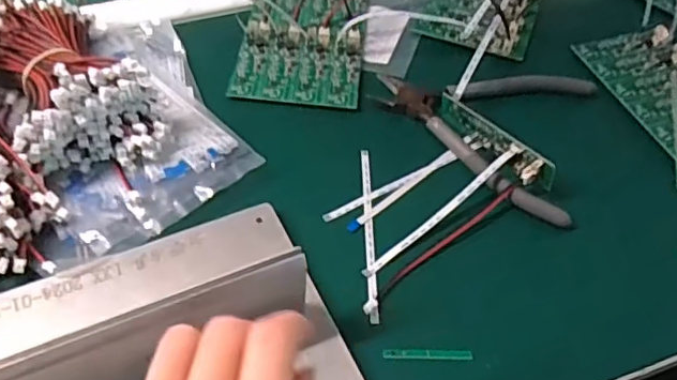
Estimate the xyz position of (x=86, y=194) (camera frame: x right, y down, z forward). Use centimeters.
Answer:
(-14.4, 0.2, 34.2)

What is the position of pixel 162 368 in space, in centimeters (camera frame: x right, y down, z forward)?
(-5.7, 5.8, 19.6)

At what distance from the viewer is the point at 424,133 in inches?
15.86

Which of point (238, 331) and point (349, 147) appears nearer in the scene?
point (238, 331)

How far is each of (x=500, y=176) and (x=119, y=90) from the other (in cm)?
22.7

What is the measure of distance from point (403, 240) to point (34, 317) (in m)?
0.197

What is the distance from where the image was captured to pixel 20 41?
37.2 cm

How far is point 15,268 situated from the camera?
1.021 feet

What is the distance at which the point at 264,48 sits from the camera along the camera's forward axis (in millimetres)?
439

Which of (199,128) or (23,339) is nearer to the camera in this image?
(23,339)

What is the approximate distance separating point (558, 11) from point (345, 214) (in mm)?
308

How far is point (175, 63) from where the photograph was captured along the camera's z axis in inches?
16.63

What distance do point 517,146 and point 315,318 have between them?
16.0 cm

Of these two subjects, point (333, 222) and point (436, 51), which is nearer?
point (333, 222)

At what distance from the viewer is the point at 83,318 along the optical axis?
29.8cm

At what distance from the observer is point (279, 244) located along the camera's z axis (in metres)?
0.334

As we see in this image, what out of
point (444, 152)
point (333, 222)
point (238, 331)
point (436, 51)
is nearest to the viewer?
point (238, 331)

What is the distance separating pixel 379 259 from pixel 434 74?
160mm

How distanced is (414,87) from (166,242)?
201 mm

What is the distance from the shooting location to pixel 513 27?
0.469m

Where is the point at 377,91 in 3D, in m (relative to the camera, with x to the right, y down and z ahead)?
(0.027, -0.067, 0.419)

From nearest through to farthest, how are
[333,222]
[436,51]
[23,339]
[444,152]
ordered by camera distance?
[23,339] < [333,222] < [444,152] < [436,51]

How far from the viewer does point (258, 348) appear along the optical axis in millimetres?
192
